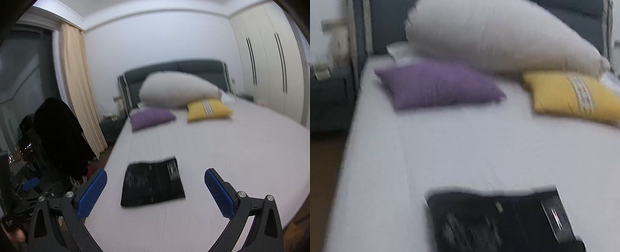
### Compute the depth of point (344,93) in camera coordinates. In m, please. Reply in plain English.
About 1.71 metres.

### Can you tell how much farther the camera is from the yellow cushion seen at (576,98) than from the dark pants seen at (505,247) in m? Reply in plain English.
The gap is 0.65 metres.

### If I'm looking through this camera, how far away is the purple cushion seen at (439,91) in m? Reply in plain English.
That's 1.05 metres.

